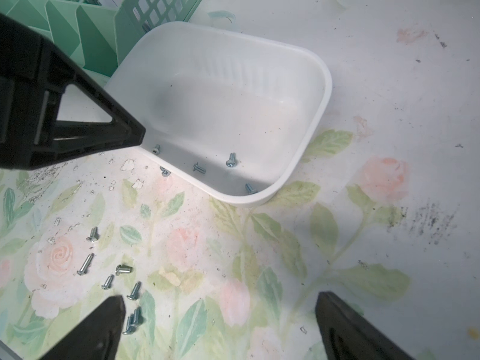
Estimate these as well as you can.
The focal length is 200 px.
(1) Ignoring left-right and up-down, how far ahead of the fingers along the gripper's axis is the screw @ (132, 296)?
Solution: 8.8 cm.
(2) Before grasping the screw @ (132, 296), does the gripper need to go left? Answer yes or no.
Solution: Yes.
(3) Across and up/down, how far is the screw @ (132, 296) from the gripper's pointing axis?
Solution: Left by 9.1 cm / down by 11.8 cm.
